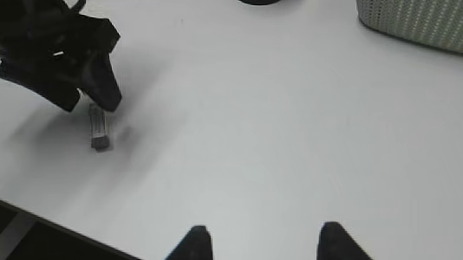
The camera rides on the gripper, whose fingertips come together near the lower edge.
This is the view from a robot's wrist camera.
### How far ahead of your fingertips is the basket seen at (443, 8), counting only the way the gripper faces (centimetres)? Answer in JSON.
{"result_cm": 34.5}

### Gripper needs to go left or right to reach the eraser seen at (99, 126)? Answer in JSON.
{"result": "left"}

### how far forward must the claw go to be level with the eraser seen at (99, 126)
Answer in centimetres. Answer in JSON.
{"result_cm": 27.6}

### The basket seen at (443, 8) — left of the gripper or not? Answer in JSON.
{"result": false}

